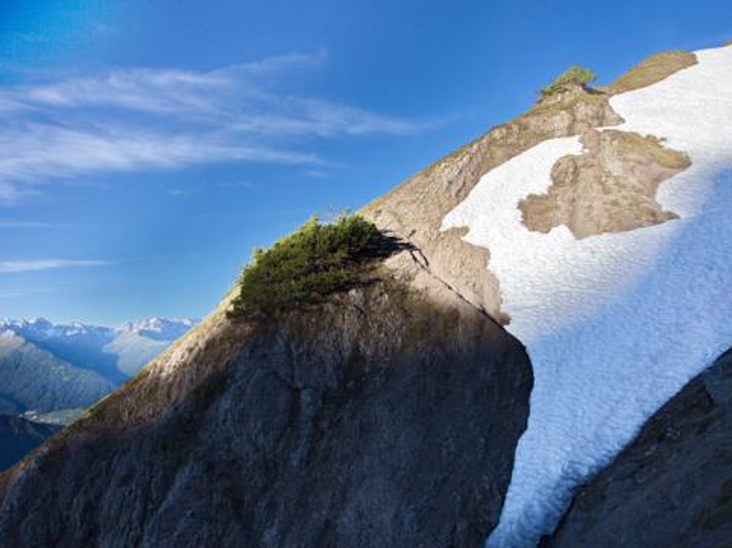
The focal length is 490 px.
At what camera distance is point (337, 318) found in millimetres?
28040

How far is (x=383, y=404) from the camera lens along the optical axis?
2415cm

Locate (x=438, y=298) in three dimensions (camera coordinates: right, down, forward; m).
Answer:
(4.25, 1.45, 28.76)

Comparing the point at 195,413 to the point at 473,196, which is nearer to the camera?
the point at 195,413

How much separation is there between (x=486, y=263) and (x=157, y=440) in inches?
873

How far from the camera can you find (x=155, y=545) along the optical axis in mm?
22517

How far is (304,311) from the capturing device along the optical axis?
28.5 metres

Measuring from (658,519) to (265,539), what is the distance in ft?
53.2

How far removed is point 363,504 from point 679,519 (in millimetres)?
12650

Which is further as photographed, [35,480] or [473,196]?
[473,196]

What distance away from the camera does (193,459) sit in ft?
80.7

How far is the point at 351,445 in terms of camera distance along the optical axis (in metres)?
23.3

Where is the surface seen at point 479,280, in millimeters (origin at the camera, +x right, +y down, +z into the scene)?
(7042, 400, 30419)

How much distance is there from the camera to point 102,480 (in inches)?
1025

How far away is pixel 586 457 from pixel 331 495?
11.1m

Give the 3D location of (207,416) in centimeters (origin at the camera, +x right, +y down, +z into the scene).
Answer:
(-862, 777, 2619)

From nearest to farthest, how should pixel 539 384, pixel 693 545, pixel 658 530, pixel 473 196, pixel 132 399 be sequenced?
pixel 693 545
pixel 658 530
pixel 539 384
pixel 132 399
pixel 473 196

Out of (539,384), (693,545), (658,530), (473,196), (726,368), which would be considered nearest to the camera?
(693,545)

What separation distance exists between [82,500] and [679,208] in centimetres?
3811

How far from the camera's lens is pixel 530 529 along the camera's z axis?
17195 mm

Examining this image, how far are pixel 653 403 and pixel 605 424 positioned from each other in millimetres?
1967

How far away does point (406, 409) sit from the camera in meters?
23.5
